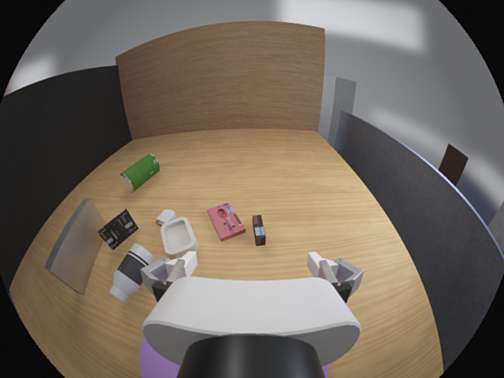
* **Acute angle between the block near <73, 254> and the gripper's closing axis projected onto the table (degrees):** 81
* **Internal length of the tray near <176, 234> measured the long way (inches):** 2.4
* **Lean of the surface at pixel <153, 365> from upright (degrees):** 77
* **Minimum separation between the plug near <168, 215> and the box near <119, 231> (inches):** 1.7
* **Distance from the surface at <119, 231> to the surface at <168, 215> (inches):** 4.4
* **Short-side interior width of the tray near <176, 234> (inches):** 1.6
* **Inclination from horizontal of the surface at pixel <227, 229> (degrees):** 1
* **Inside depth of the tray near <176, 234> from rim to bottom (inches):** 0.5
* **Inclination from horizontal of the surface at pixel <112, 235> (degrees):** 90
